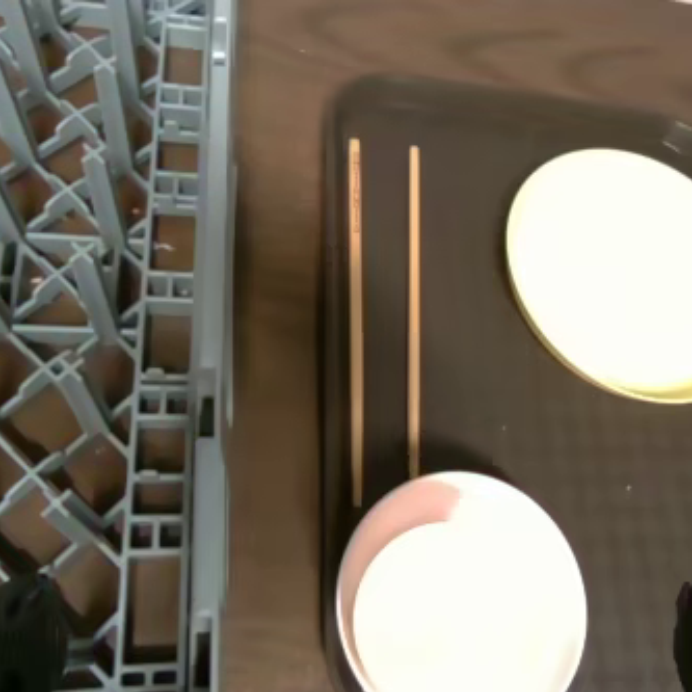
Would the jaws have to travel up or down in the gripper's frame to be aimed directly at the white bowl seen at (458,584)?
Down

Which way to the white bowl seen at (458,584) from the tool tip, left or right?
Right

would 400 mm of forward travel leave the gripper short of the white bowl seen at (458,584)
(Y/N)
N

